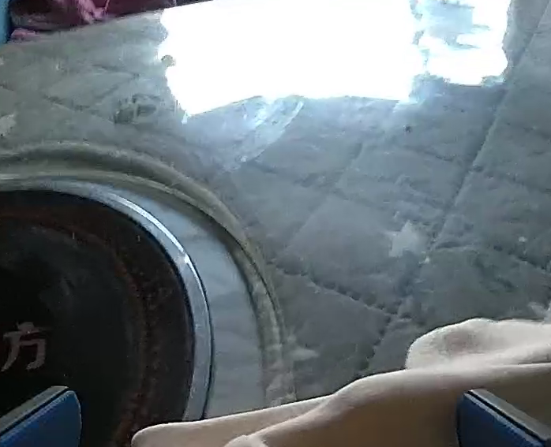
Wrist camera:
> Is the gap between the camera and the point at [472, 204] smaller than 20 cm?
No.
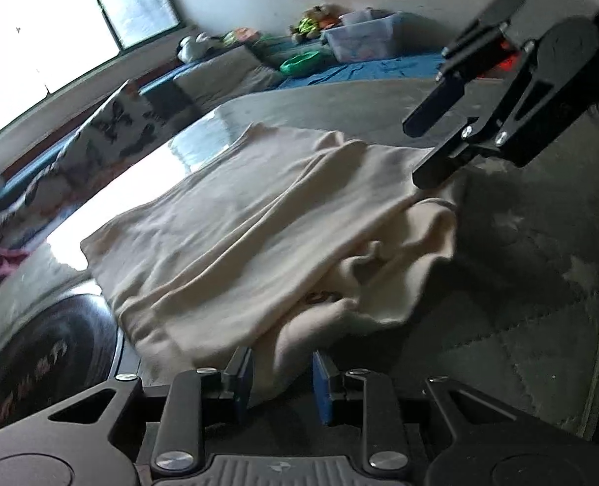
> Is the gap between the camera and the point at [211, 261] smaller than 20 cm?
No.
